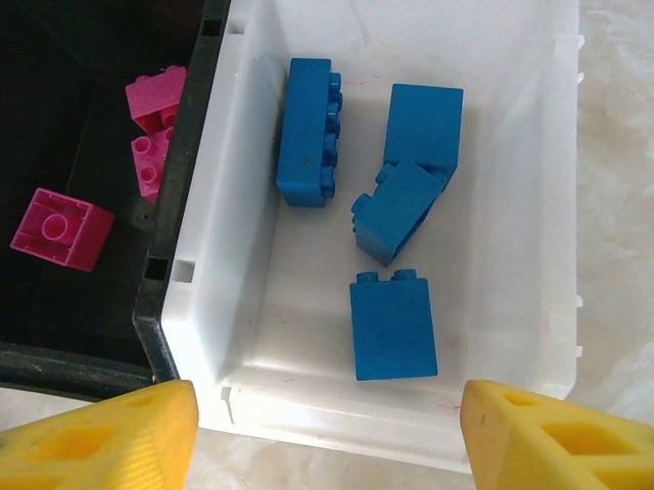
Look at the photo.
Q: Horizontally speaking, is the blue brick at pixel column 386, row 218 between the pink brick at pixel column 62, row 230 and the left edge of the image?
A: no
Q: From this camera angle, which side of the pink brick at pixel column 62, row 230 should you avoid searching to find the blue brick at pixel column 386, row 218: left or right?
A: left
